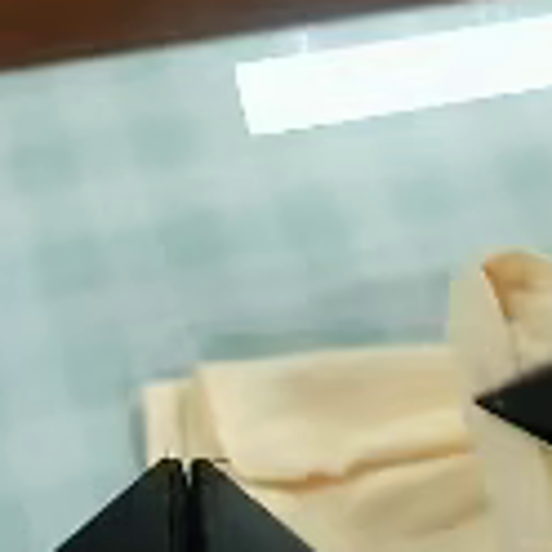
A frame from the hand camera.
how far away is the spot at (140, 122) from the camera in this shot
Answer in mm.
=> Roughly 706 millimetres from the viewpoint.
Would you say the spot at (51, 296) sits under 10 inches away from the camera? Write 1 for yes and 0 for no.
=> 0
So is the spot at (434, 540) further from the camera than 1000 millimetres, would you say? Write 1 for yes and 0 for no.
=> 0
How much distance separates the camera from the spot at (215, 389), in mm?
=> It's 611 millimetres away.
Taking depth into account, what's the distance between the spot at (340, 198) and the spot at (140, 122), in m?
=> Best guess: 0.141 metres.
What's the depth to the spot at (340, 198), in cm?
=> Looks like 70.3 centimetres.
